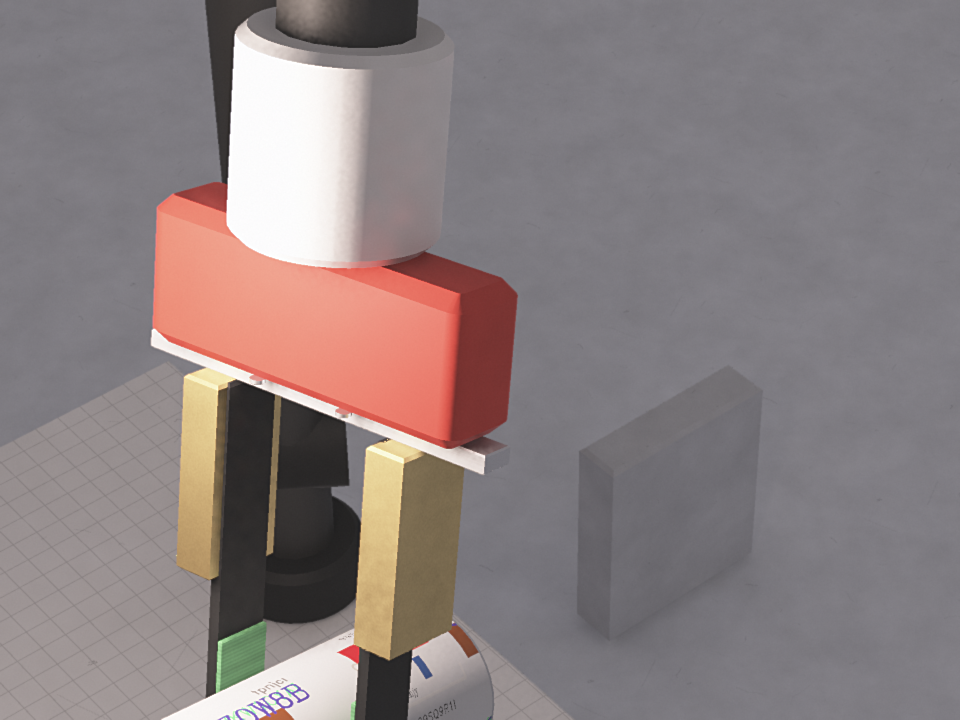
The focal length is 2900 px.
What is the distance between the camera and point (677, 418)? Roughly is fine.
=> 2.5 m
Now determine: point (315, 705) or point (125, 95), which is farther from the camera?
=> Point (125, 95)
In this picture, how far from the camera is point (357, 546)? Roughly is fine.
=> 1.4 m
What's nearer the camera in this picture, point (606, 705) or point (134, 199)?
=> Point (606, 705)
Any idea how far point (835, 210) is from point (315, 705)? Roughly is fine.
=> 2.3 m
